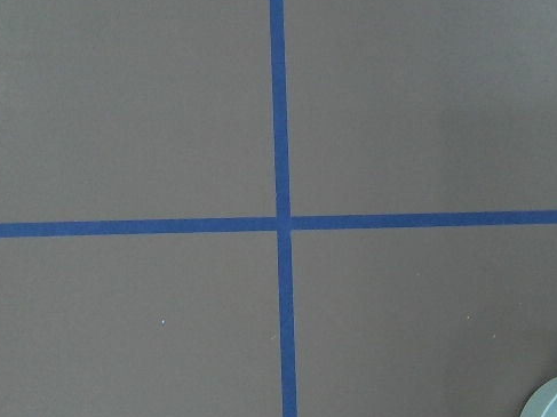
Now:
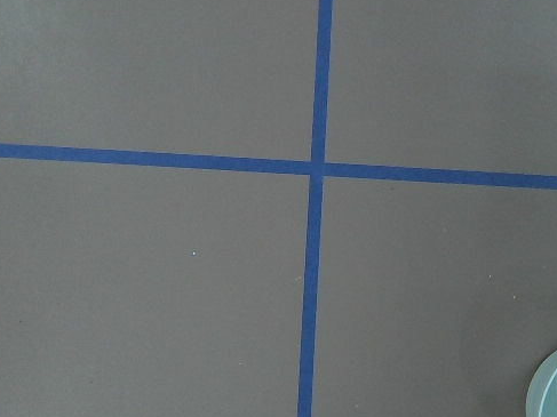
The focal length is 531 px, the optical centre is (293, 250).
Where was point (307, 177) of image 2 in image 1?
[274, 233]
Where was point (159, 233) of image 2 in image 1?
[125, 305]
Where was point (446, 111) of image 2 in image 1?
[408, 154]
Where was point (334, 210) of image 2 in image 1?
[305, 265]
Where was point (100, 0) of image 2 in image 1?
[43, 67]
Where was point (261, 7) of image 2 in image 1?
[212, 63]
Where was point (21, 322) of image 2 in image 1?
out of view
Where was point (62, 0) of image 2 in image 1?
[2, 70]
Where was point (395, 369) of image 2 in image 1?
out of view
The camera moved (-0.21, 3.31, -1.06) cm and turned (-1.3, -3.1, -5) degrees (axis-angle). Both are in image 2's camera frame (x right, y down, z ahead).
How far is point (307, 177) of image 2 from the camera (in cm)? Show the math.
Match in image 1: (274, 233)
Lens distortion: small
With the camera's turn undone = (274, 233) rotated by (1.3, 3.1, 5) degrees = (305, 221)
Shift in y = 221 - 177 = 44 px
Pixels from centre = 221 - 250 = -29 px
Depth = (focal length * move down - pixels from centre * move ahead) / shift = (531 * 3.31 - (-29) * (-1.06)) / 44 = (1757.61 - 30.74) / 44 = 1726.87 / 44 = 39.2 cm
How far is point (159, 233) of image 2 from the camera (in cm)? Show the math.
Match in image 1: (125, 305)
Lens distortion: small
With the camera's turn undone = (125, 305) rotated by (1.3, 3.1, 5) degrees = (153, 279)
Shift in y = 279 - 233 = 46 px
Pixels from centre = 279 - 250 = 29 px
Depth = (focal length * move down - pixels from centre * move ahead) / shift = (531 * 3.31 - 29 * (-1.06)) / 46 = (1757.61 - (-30.74)) / 46 = 1788.35 / 46 = 38.9 cm
